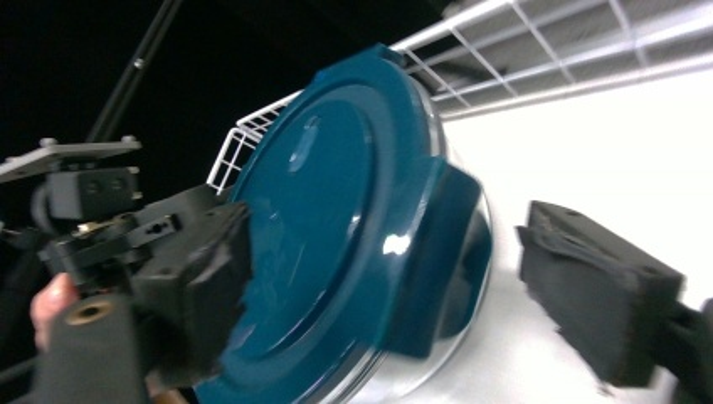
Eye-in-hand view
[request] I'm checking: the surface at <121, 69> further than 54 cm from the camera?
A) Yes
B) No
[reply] A)
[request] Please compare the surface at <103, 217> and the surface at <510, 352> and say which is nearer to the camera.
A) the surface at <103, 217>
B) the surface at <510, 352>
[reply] A)
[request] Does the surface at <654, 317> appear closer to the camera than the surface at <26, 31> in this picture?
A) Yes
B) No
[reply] A)
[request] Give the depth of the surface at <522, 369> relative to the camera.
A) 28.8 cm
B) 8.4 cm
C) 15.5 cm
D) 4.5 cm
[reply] A)
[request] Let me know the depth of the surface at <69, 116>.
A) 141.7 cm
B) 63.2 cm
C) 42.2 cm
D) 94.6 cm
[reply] D)
